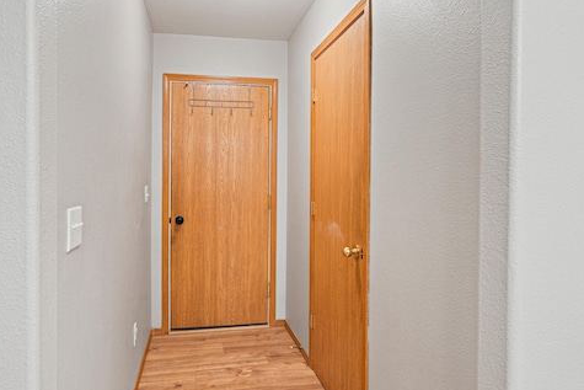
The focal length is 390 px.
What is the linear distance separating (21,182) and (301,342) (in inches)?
101

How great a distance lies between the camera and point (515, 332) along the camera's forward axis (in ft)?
2.92

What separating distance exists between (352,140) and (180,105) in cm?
178

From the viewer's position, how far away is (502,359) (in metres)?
0.90

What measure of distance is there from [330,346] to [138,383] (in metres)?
1.23

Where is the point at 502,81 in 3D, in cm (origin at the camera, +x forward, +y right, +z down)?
(88, 46, -25)

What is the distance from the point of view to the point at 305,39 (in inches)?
110

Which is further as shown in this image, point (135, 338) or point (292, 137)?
point (292, 137)

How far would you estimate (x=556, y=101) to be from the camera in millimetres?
877

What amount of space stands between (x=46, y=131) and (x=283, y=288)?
113 inches

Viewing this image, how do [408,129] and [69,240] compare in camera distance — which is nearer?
[69,240]

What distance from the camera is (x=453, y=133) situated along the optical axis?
3.96ft

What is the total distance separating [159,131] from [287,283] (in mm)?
1712

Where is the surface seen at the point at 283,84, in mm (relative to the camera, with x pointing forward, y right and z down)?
(3366, -83, -978)

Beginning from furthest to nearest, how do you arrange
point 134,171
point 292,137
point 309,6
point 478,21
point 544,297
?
point 292,137
point 309,6
point 134,171
point 478,21
point 544,297

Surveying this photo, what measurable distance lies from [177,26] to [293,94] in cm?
107

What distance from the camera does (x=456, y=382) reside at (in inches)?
47.8

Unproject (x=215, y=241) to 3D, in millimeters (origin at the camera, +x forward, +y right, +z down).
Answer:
(3284, -661, 398)

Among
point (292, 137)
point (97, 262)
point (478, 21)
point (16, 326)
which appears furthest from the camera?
point (292, 137)

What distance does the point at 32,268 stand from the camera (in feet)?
2.45

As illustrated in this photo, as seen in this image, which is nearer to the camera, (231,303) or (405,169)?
(405,169)

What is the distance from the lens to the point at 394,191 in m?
1.56

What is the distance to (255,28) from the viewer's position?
3.02 m
